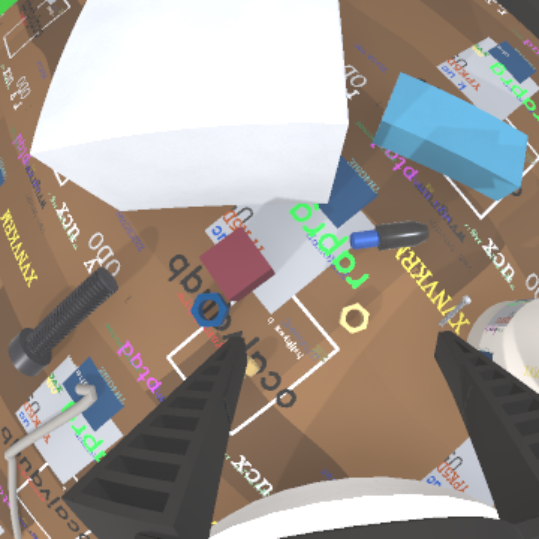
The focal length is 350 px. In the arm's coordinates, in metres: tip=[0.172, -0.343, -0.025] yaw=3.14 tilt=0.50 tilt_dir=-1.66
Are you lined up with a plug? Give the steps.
Plug: at (391, 235)
Spot straight below the gripper: (333, 341)
Offset right in the picture ≈ 0.028 m
Offset up in the picture ≈ 0.050 m
Picture right, in the arm's axes = (cos(yaw), sin(yaw)) = (cos(3.14), sin(3.14)) = (-1.000, 0.002)
Picture up, in the arm's axes = (-sin(yaw), cos(yaw)) = (-0.002, -1.000)
Move = offset right × picture right + offset up × picture up = 0.028 × (-1.000, 0.002) + 0.050 × (-0.002, -1.000) = (-0.028, -0.050) m
Goal = tip + move = (0.172, -0.343) + (-0.028, -0.050) = (0.144, -0.393) m
Length of the move = √((-0.028)² + (-0.050)²) = 0.057 m
Lined up (within 0.02 m)? 0.057 ≥ 0.02, so no
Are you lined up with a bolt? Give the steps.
Bolt: at (455, 310)
Spot straight below the gripper: (333, 341)
Offset right in the picture ≈ 0.064 m
Offset up in the picture ≈ 0.013 m
Picture right, in the arm's axes = (cos(yaw), sin(yaw)) = (cos(3.14), sin(3.14)) = (-1.000, 0.002)
Picture up, in the arm's axes = (-sin(yaw), cos(yaw)) = (-0.002, -1.000)
Move = offset right × picture right + offset up × picture up = 0.064 × (-1.000, 0.002) + 0.013 × (-0.002, -1.000) = (-0.064, -0.013) m
Goal = tip + move = (0.172, -0.343) + (-0.064, -0.013) = (0.108, -0.356) m
Length of the move = √((-0.064)² + (-0.013)²) = 0.065 m
Lined up (within 0.02 m)? 0.065 ≥ 0.02, so no
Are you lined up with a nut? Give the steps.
Nut: at (363, 318)
Spot straight below the gripper: (333, 341)
Offset right in the picture ≈ 0.014 m
Offset up in the picture ≈ 0.012 m
Picture right, in the arm's axes = (cos(yaw), sin(yaw)) = (cos(3.14), sin(3.14)) = (-1.000, 0.002)
Picture up, in the arm's axes = (-sin(yaw), cos(yaw)) = (-0.002, -1.000)
Move = offset right × picture right + offset up × picture up = 0.014 × (-1.000, 0.002) + 0.012 × (-0.002, -1.000) = (-0.014, -0.012) m
Goal = tip + move = (0.172, -0.343) + (-0.014, -0.012) = (0.158, -0.355) m
Length of the move = √((-0.014)² + (-0.012)²) = 0.018 m
Lined up (within 0.02 m)? 0.018 < 0.02, so yes
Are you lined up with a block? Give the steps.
Block: at (237, 265)
Spot straight below the gripper: (333, 341)
Offset right in the picture ≈ -0.043 m
Offset up in the picture ≈ 0.036 m
Picture right, in the arm's axes = (cos(yaw), sin(yaw)) = (cos(3.14), sin(3.14)) = (-1.000, 0.002)
Picture up, in the arm's axes = (-sin(yaw), cos(yaw)) = (-0.002, -1.000)
Move = offset right × picture right + offset up × picture up = -0.043 × (-1.000, 0.002) + 0.036 × (-0.002, -1.000) = (0.043, -0.036) m
Goal = tip + move = (0.172, -0.343) + (0.043, -0.036) = (0.215, -0.379) m
Length of the move = √(0.043² + (-0.036)²) = 0.056 m
Lined up (within 0.02 m)? 0.056 ≥ 0.02, so no
